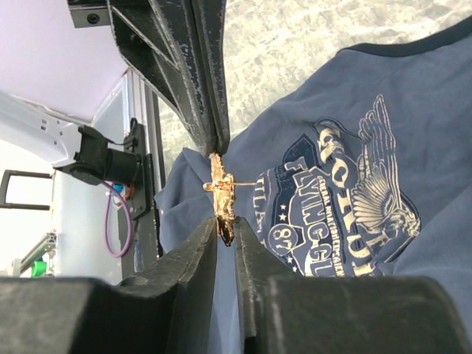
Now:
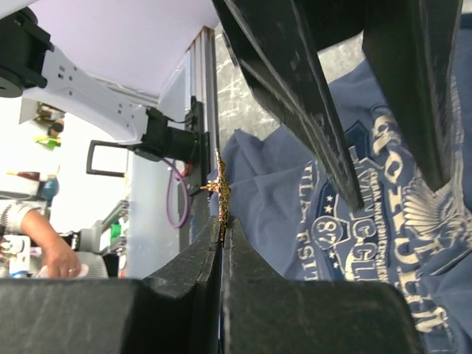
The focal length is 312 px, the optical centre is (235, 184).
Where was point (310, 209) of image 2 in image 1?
[265, 219]
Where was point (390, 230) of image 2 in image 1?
[342, 230]
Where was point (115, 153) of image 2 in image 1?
[36, 185]
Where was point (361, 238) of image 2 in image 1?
[316, 241]
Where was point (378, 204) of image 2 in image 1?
[329, 208]
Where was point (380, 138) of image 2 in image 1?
[326, 148]
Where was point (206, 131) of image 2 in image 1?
[148, 152]
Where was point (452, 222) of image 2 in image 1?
[393, 216]
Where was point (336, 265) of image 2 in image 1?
[295, 269]
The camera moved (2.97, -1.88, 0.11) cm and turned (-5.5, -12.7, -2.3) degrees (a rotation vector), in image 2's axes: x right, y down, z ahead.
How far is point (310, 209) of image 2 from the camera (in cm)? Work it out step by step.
Same point in image 1: (265, 219)
Lens distortion: small
Without the rotation = (265, 219) rotated by (5.5, 12.7, 2.3) degrees = (336, 192)
Shift in x = 336 − 310 = 26 px
Pixels from centre = 336 − 235 = 101 px
Depth = (focal length × move right − pixels from centre × move ahead) / shift = (312 × 2.97 − 101 × 0.11) / 26 = (926.64 − 11.11) / 26 = 915.53 / 26 = 35.2 cm
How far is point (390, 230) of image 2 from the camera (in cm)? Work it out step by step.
Same point in image 1: (342, 230)
Lens distortion: small
Without the rotation = (342, 230) rotated by (5.5, 12.7, 2.3) degrees = (424, 209)
Shift in x = 424 − 390 = 34 px
Pixels from centre = 424 − 235 = 189 px
Depth = (focal length × move right − pixels from centre × move ahead) / shift = (312 × 2.97 − 189 × 0.11) / 34 = (926.64 − 20.79) / 34 = 905.85 / 34 = 26.6 cm
